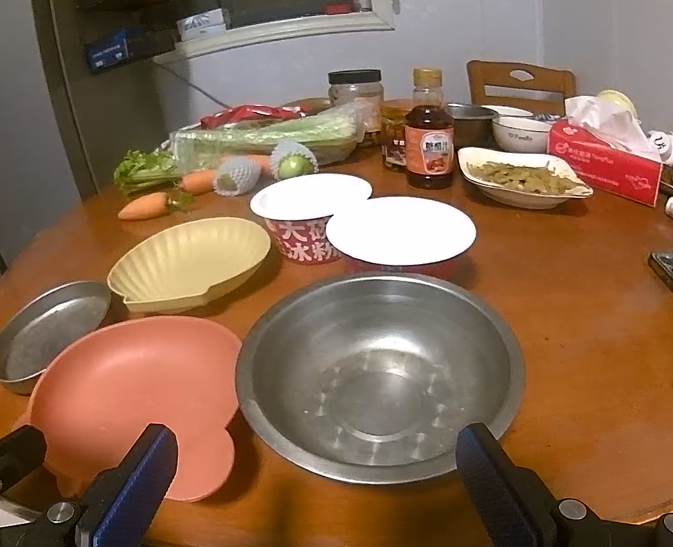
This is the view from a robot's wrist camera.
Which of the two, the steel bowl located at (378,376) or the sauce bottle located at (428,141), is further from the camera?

The sauce bottle

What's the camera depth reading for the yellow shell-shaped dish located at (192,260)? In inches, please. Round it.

15 inches

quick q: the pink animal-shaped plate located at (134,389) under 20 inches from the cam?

Yes

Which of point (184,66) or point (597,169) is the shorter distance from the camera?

Point (597,169)

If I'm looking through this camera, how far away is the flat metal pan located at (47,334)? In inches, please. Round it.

12 inches

